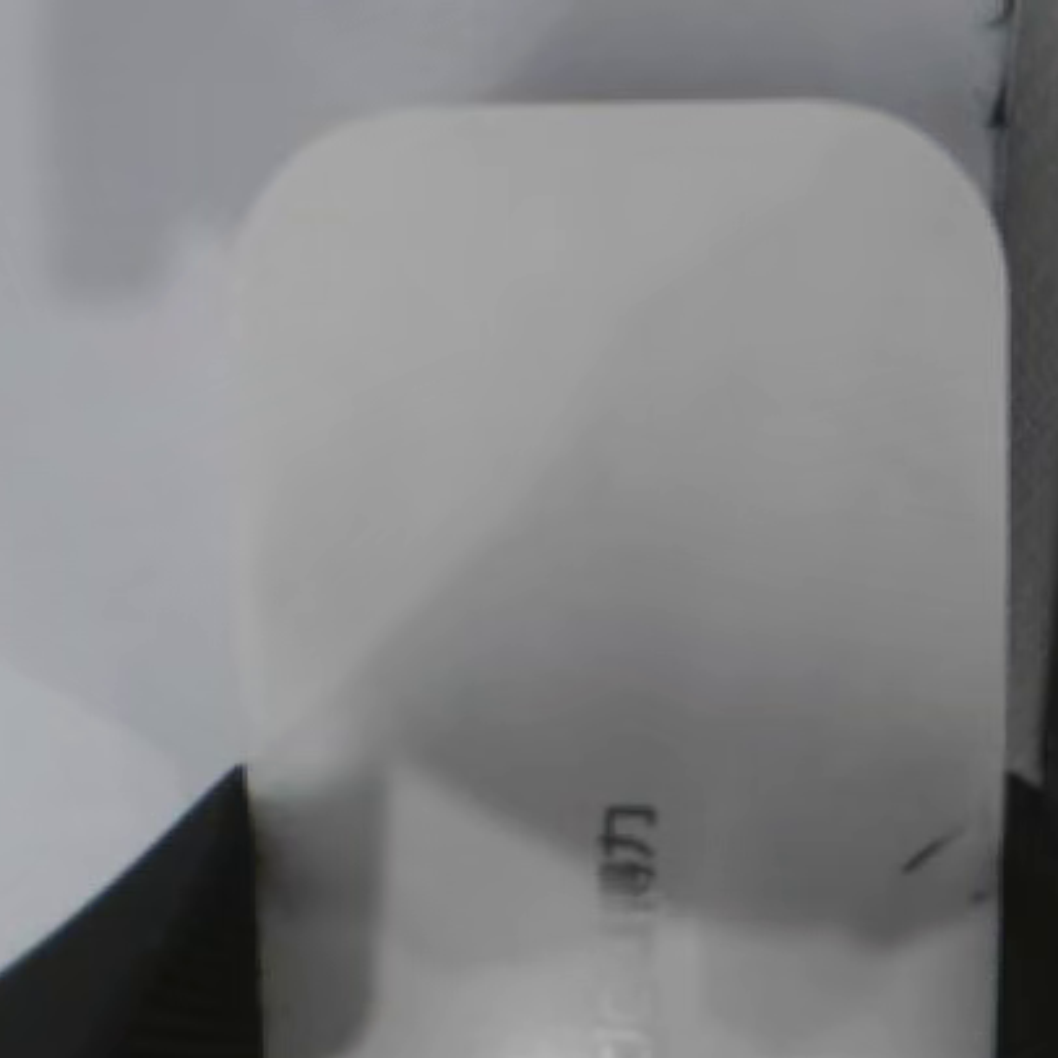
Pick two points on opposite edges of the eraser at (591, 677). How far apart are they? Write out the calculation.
Actual span ≈ 5.9 cm
Edge pixels: (258, 681), (1003, 674)
Apparent span = √((1003 - 258)² + (681 - 674)²) = 745 px
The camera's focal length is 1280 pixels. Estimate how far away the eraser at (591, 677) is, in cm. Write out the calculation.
Distance from the camera = focal length × actual span / apparent span = 1280 × 5.9 / 745 = 10.1 cm
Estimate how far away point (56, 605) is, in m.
0.135
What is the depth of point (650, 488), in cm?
10.0
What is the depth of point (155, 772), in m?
0.139
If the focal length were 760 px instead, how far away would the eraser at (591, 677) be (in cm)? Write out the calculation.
Distance from the camera = focal length × actual span / apparent span = 760 × 5.9 / 745 = 6.0 cm
